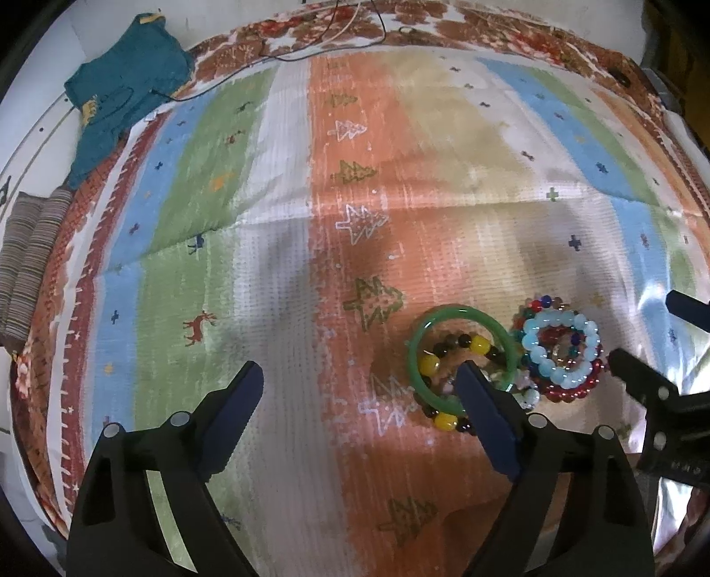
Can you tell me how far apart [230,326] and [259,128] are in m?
0.245

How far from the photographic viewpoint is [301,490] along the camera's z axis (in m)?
0.135

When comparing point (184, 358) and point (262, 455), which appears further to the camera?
point (184, 358)

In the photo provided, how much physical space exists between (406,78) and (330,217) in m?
0.276

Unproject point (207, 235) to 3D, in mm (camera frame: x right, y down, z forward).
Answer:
(-137, -52, 214)

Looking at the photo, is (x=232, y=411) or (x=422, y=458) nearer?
(x=232, y=411)

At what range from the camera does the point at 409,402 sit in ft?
0.520

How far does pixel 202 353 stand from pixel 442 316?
17.7cm

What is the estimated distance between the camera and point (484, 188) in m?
0.215

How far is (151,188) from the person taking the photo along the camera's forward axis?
263 mm

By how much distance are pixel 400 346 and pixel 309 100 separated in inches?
12.63

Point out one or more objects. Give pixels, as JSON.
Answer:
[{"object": "green bangle", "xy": [461, 315]}, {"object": "folded striped fabric", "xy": [31, 250]}, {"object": "dark red bead bracelet", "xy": [572, 392]}, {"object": "pale blue bead bracelet", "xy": [561, 349]}, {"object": "yellow-and-dark bead bracelet", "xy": [443, 420]}, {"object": "teal garment", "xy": [119, 92]}]

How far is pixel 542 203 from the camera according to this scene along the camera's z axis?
0.671 feet

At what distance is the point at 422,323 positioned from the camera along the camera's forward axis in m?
0.175

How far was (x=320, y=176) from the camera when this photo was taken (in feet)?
0.763

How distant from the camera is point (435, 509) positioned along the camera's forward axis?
129 millimetres

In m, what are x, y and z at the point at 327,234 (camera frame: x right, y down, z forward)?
(-0.025, -0.045, 0.207)

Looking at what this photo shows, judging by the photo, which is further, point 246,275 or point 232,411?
point 246,275
